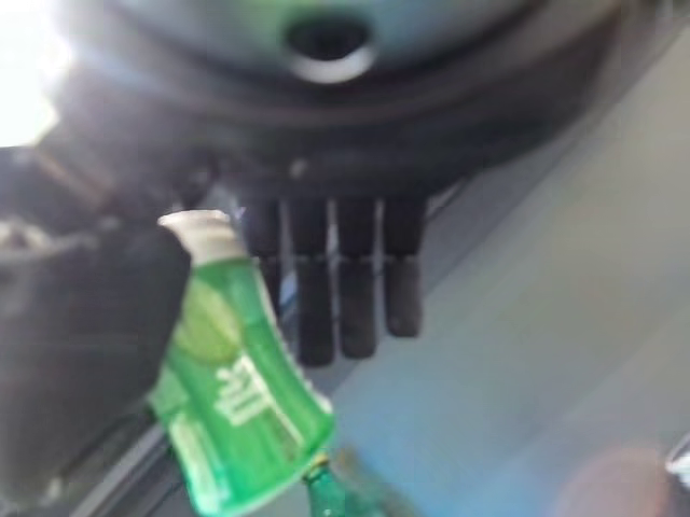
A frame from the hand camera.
**which one closer to camera, the spot at 411,204 or the spot at 182,193?**
the spot at 182,193

**which one closer to camera, the spot at 608,480 or the spot at 250,241?**
the spot at 250,241

**which one closer to camera, the spot at 243,330 or the spot at 212,78?**
the spot at 212,78

**I'm wondering how far the spot at 520,494 is from the spot at 243,330.**
12.3 in

**I want to know how far the spot at 182,193 is from the spot at 608,480.**
13.7 in

**Need depth of the spot at 520,494 from the camera.**
10.9 in

**How far off is the spot at 212,78 from the spot at 411,204?**
2.6 in

